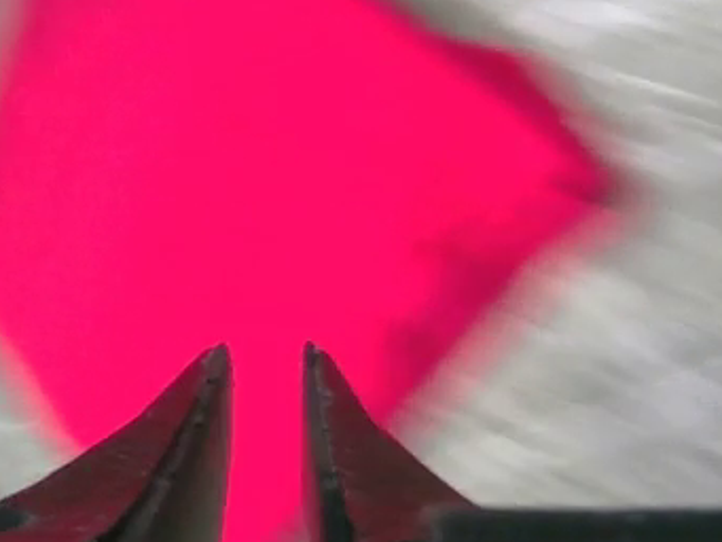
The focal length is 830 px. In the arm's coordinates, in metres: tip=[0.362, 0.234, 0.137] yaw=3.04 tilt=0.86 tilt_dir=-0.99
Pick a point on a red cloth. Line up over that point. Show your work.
Red cloth: at (231, 151)
Going straight down, the gripper lands at: (522, 248)
Error right in the picture ≈ -0.102 m
Error up in the picture ≈ 0.023 m
Picture right, in the arm's axes = (cos(yaw), sin(yaw)) = (cos(3.04), sin(3.04)) = (-0.995, 0.101)
Picture up, in the arm's axes = (-sin(yaw), cos(yaw)) = (-0.101, -0.995)
Move = error right × picture right + error up × picture up = -0.102 × (-0.995, 0.101) + 0.023 × (-0.101, -0.995) = (0.099, -0.033) m
New position = tip + move = (0.362, 0.234) + (0.099, -0.033) = (0.461, 0.201) m
Length of the move = √(0.099² + (-0.033)²) = 0.104 m
Lined up already (within 0.02 m)? 0.104 ≥ 0.02, so no
